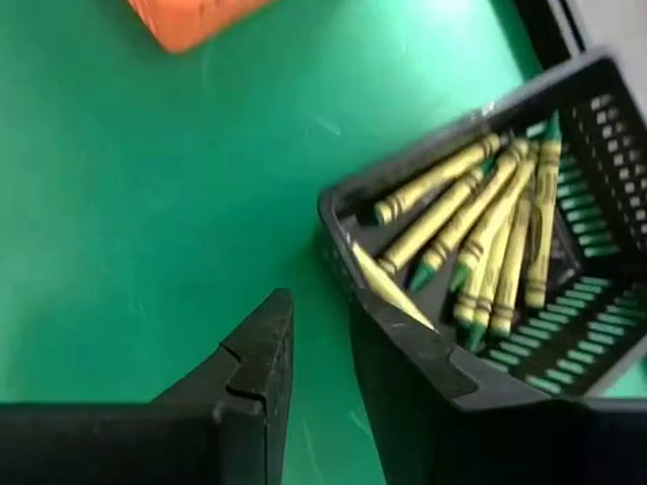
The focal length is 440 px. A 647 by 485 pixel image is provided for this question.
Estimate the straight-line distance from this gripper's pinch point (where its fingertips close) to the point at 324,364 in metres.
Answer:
0.082

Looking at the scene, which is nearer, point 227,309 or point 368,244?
point 227,309

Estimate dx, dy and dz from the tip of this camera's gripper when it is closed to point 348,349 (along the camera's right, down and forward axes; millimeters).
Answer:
(8, 28, 80)

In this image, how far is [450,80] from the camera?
0.227 metres

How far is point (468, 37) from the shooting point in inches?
9.25

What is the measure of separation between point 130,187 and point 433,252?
12.9cm

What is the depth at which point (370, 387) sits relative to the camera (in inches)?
3.66

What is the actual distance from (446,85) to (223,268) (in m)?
0.146

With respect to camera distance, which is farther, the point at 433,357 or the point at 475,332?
the point at 475,332

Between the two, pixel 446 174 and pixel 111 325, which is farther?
pixel 446 174

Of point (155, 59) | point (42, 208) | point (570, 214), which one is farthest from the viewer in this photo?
point (570, 214)

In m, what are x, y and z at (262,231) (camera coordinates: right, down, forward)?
(-0.026, -0.005, 0.181)

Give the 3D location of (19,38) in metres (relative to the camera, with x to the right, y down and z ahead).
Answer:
(-0.113, -0.076, 0.154)

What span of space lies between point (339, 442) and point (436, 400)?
0.438ft

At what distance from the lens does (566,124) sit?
214 mm

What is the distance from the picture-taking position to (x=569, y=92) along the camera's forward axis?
20.1cm

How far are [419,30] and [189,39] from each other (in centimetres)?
11.8

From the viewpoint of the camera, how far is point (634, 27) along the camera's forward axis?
0.924ft

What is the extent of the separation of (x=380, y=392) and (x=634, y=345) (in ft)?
0.464

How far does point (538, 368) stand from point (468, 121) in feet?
0.343

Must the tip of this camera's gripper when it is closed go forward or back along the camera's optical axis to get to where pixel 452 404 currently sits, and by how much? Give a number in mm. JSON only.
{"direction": "back", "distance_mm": 49}

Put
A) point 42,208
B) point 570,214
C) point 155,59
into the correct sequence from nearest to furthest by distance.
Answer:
point 42,208, point 155,59, point 570,214

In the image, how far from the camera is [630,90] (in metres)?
0.195

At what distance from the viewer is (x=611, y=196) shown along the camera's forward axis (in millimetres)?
217

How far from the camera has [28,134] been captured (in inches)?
5.97

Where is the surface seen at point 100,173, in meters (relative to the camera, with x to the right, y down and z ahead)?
(-0.084, -0.026, 0.159)

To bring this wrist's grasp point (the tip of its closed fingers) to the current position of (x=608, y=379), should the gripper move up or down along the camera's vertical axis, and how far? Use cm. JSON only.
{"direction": "down", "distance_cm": 3.3}
